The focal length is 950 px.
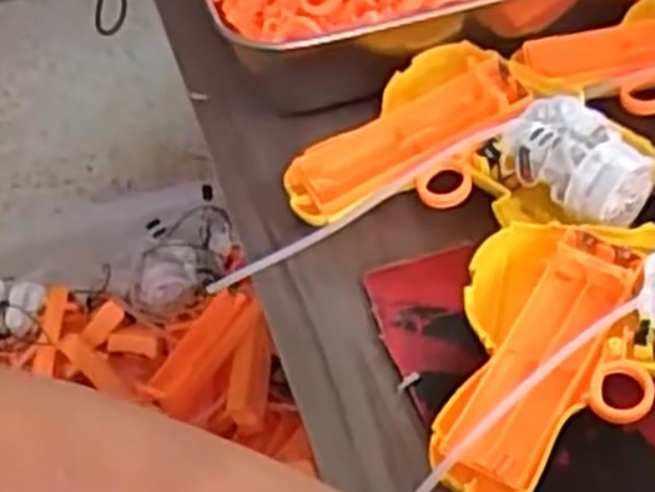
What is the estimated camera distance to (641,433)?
349mm

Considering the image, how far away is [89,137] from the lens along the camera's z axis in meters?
1.557

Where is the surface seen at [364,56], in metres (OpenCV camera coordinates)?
(0.020, -0.091, 0.485)

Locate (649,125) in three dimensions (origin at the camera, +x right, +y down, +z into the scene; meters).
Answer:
(0.150, -0.056, 0.444)

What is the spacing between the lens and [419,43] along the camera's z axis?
0.471 m

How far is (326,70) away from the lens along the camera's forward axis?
490mm

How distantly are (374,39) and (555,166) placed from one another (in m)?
0.110

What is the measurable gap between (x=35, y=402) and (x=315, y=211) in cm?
16.5

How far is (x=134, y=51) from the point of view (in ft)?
5.156

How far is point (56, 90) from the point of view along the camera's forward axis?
1618 mm

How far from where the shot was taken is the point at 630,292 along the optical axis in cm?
35.8

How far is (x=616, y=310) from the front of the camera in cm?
35.6

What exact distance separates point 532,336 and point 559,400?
0.037m

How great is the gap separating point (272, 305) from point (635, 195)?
16.4 cm

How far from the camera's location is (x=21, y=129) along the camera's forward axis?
1.589m

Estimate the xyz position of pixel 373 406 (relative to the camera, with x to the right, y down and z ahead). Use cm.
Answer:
(1.9, 6.5, 38.2)
